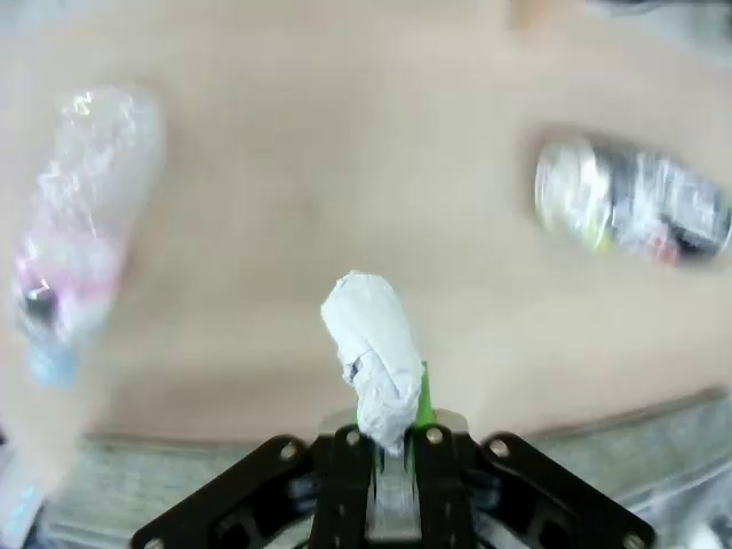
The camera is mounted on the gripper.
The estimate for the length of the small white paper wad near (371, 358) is 5.1 centimeters.
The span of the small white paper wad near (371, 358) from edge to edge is 2.3 centimeters.
